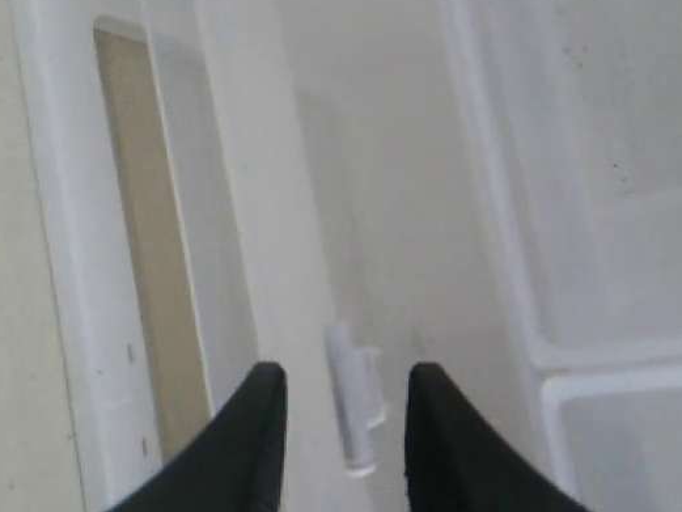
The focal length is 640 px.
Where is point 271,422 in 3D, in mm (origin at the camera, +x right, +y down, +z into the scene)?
(-10, 24, 95)

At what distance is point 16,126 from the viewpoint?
209 millimetres

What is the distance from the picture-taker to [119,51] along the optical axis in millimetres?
236

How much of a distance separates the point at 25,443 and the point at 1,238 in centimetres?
6.0

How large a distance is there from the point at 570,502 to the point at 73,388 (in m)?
0.170

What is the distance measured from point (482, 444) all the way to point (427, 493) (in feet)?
0.054

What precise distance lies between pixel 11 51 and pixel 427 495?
7.66 inches

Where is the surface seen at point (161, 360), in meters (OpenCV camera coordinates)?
(-0.063, 0.037, 0.231)

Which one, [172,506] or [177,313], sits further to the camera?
[177,313]

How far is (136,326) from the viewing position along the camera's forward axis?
0.738 ft

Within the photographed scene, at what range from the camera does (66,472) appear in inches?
7.85

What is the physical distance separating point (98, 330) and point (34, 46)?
0.094m

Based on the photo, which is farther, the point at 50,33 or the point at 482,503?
the point at 50,33

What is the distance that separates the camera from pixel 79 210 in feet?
0.700

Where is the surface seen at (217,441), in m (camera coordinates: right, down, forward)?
(-0.016, 0.025, 0.088)

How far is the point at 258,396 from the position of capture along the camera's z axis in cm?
10.1

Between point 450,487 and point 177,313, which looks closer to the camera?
point 450,487

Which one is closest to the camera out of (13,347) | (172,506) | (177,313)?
(172,506)

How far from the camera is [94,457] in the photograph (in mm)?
206

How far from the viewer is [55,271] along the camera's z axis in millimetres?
208

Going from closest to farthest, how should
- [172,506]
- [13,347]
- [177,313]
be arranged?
[172,506] < [13,347] < [177,313]

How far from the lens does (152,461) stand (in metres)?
0.220

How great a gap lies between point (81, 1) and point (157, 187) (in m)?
0.068
